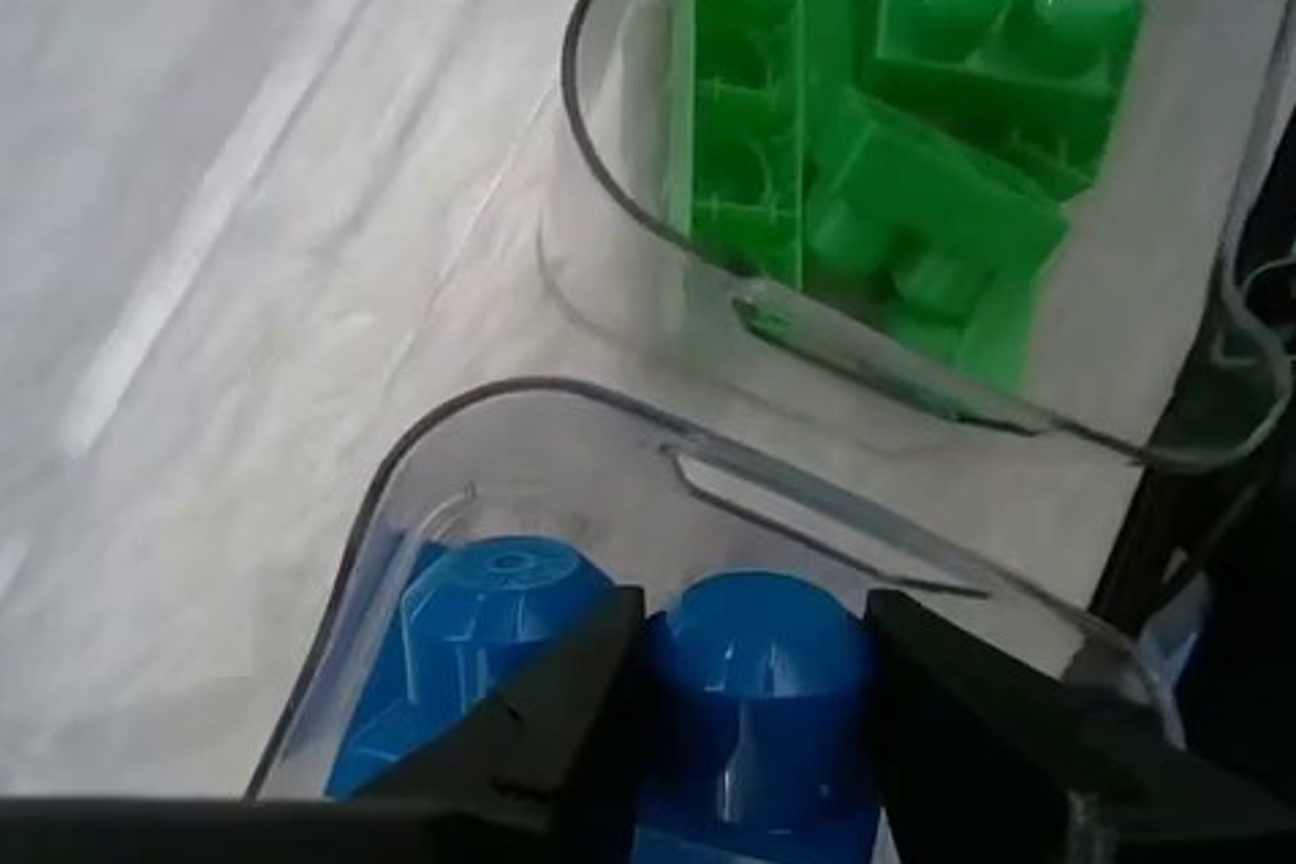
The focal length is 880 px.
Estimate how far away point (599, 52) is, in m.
0.27
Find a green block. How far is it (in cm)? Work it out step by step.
Location: (1003, 52)
Edge pixels: (865, 57), (1131, 57)
Size in pixels = 1131 - 865 = 266 px
Actual size ~ 7.1 cm
Distance from the camera = focal length * actual size / size in pixels = 880 * 7.1 / 266 = 23.5 cm
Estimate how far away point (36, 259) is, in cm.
22.7
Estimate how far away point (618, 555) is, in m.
0.26
